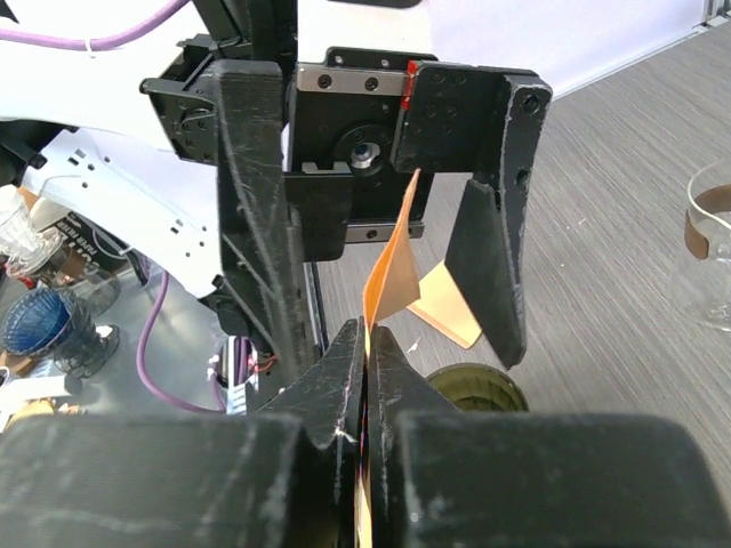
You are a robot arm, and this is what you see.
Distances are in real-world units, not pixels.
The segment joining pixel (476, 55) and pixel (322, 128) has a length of 61.8 cm.
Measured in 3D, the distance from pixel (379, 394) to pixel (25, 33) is 40.4 cm.
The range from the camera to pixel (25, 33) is 35.0 cm.
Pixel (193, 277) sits 50.5 cm from the camera.
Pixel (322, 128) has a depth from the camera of 20.9 cm.
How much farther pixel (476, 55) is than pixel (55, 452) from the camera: 70.2 cm.
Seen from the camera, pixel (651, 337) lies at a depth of 45.6 cm.
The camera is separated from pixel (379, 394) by 8.9 cm.
